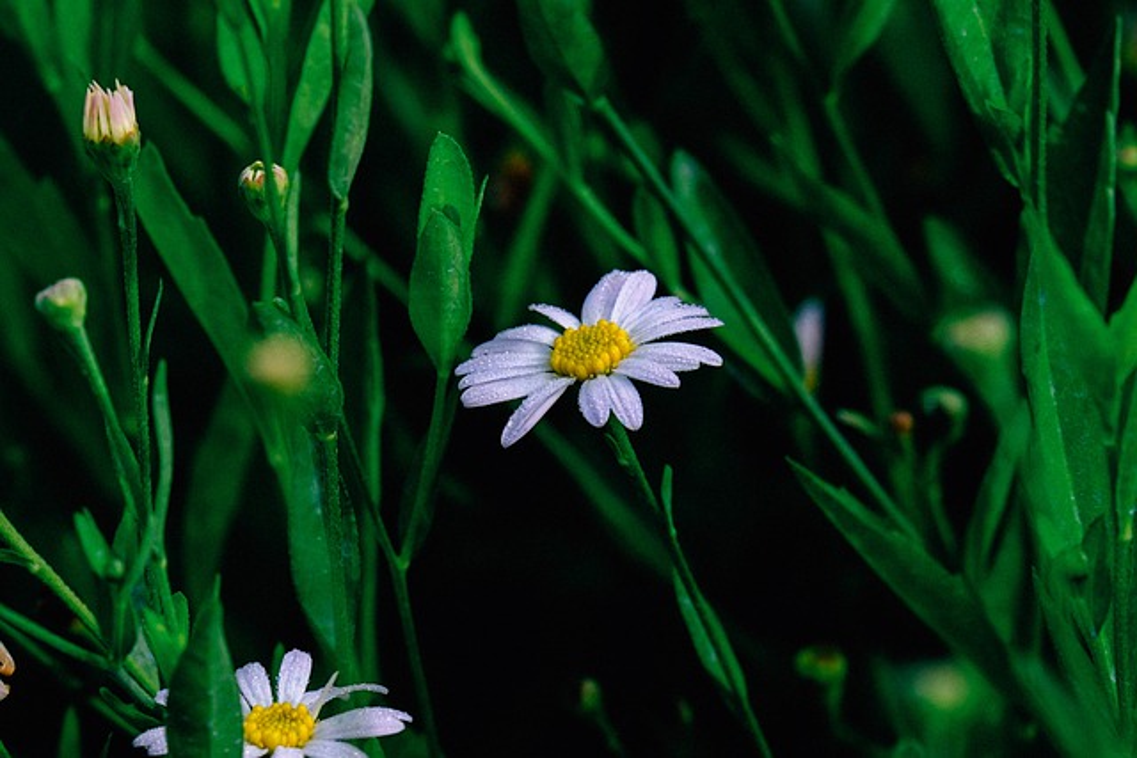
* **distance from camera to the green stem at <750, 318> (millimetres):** 297
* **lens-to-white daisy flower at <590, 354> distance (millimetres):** 263
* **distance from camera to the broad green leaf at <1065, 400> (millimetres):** 258
